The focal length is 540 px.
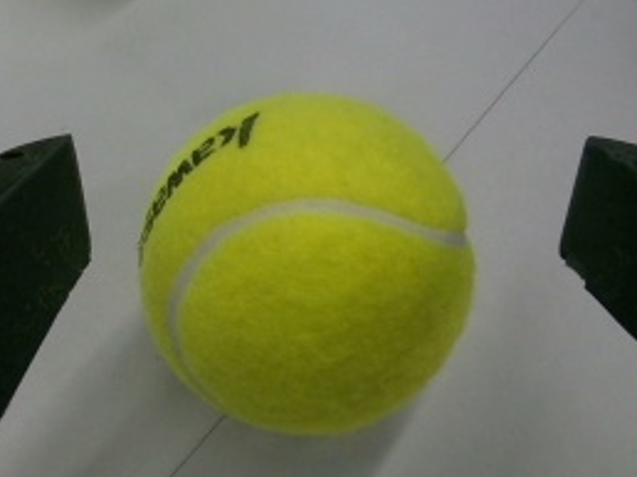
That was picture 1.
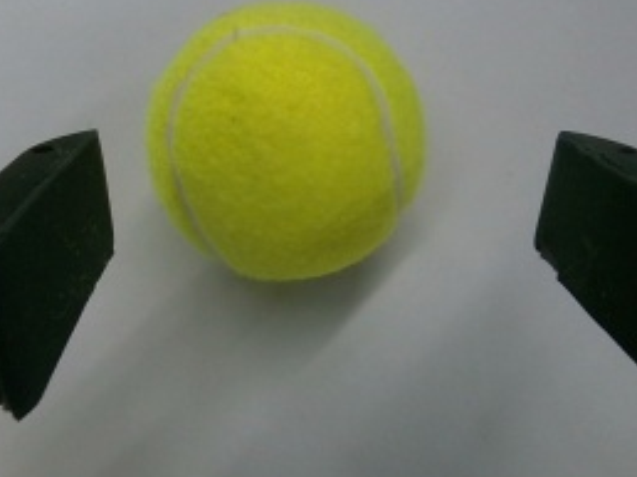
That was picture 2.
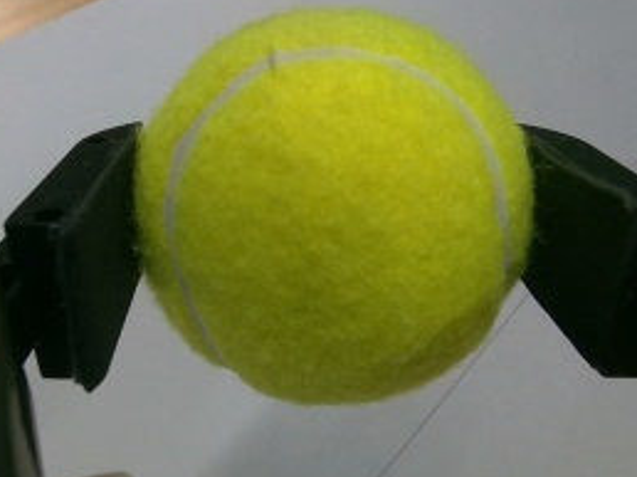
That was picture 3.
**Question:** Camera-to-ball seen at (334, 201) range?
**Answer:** 77 mm

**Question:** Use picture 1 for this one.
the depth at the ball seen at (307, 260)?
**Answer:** 80 mm

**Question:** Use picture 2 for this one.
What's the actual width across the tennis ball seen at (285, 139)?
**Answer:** 62 mm

